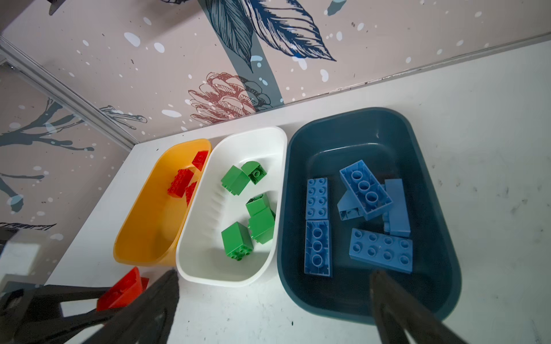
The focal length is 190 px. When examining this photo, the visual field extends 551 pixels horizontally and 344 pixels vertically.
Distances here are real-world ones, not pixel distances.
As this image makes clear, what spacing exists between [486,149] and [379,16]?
267 millimetres

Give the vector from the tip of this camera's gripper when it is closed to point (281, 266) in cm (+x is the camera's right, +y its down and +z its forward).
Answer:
(0.9, 5.0, 11.9)

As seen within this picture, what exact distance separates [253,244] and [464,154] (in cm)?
32.2

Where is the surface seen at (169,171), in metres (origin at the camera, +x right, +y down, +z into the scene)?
(-0.255, 0.005, 0.469)

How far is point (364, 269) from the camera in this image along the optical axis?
234 mm

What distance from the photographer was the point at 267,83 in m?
0.482

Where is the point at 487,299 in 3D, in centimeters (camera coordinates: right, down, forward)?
(20.4, 11.8, 18.5)

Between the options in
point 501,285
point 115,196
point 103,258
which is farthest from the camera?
point 115,196

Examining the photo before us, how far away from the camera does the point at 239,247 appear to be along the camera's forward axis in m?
0.285

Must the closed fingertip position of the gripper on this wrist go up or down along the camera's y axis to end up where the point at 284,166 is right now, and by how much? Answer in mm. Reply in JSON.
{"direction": "up", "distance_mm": 53}

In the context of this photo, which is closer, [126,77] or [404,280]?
[404,280]

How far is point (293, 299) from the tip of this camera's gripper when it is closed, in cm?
12.3

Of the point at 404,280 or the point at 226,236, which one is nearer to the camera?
the point at 404,280

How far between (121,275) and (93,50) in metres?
0.518

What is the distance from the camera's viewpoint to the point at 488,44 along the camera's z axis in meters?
0.345

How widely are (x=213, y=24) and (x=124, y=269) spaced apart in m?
0.516

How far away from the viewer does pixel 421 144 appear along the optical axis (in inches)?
11.40

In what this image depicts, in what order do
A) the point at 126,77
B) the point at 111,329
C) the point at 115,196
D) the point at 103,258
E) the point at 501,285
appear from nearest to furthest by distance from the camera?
the point at 111,329 → the point at 501,285 → the point at 103,258 → the point at 126,77 → the point at 115,196

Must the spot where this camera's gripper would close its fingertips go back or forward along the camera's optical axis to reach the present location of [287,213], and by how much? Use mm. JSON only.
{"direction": "forward", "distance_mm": 161}

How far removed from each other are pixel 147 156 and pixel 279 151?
495mm

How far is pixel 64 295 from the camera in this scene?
214 millimetres

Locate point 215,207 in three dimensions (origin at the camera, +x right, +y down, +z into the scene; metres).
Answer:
(-0.111, 0.069, 0.364)

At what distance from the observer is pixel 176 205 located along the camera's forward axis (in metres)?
0.439

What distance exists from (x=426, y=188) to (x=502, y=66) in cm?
28.4

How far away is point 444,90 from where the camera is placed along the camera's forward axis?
322 mm

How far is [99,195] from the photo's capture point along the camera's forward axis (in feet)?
2.183
